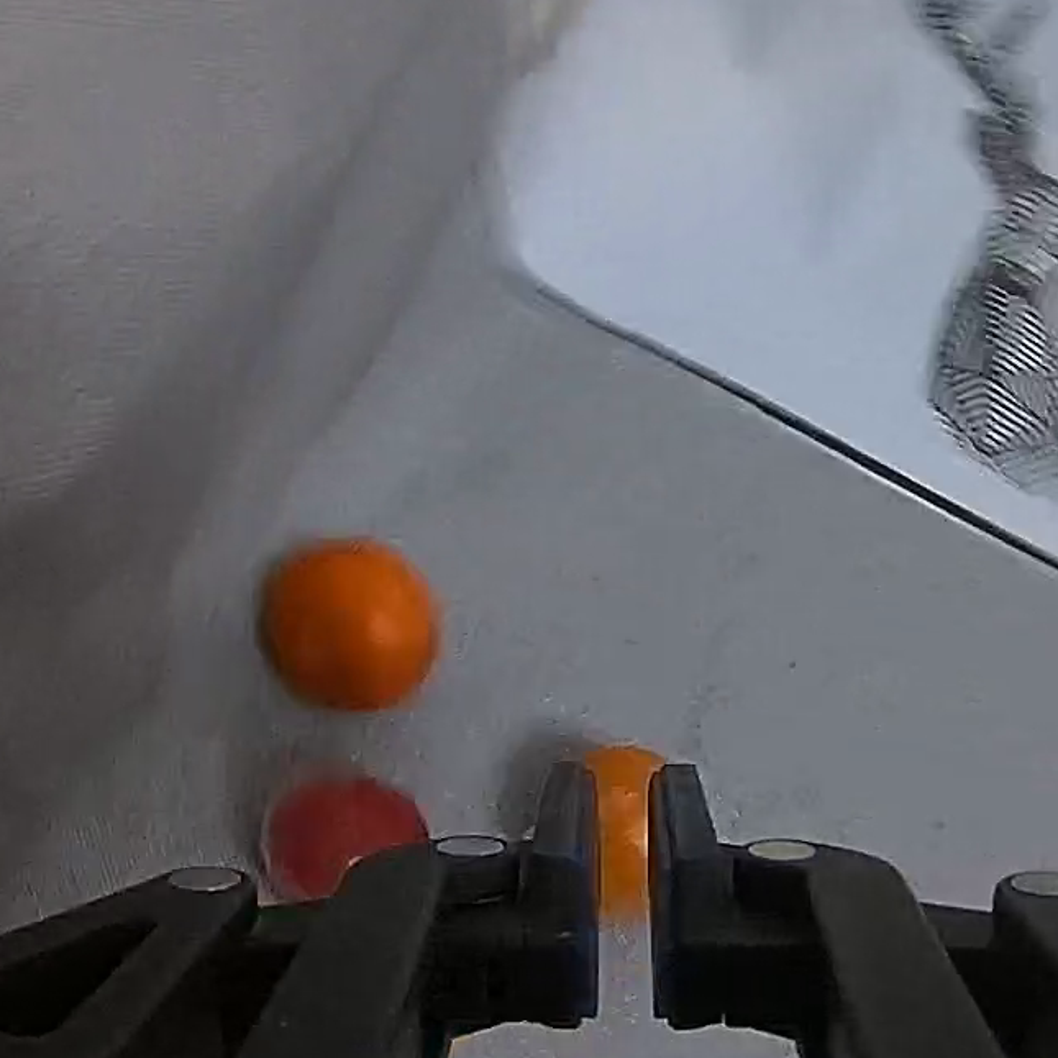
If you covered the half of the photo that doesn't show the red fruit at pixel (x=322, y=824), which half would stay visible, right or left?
Left.
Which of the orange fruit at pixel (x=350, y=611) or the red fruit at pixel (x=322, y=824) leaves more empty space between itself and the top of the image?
The red fruit.
